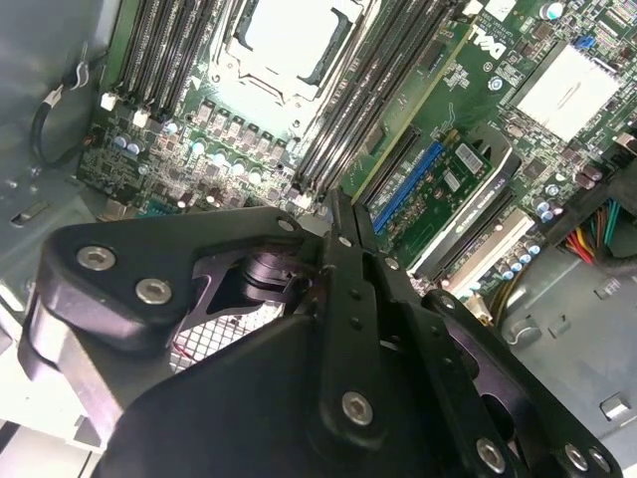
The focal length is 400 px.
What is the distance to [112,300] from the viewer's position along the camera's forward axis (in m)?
0.068

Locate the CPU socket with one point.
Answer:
[290,40]

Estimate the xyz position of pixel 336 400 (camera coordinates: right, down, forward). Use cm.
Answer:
(0.3, 2.7, 6.5)

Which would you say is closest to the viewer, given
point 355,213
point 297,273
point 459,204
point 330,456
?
point 330,456

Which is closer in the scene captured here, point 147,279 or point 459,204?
point 147,279

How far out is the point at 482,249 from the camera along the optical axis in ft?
0.962

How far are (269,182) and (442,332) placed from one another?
201 millimetres

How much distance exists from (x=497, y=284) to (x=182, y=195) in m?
0.254

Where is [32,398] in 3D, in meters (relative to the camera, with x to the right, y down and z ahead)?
(-0.330, 0.189, 0.452)

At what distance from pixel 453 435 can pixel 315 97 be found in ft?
0.702

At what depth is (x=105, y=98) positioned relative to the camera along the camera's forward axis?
232mm

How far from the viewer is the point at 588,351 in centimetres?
23.6

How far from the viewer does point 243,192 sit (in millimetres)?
282

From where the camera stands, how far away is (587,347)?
0.237m

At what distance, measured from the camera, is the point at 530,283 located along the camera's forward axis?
0.977 feet

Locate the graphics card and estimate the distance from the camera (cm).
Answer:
[453,189], 21.5 cm

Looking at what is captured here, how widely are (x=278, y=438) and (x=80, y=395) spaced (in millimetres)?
38

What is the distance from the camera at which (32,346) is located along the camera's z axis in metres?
0.078

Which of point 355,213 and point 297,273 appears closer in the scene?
point 297,273
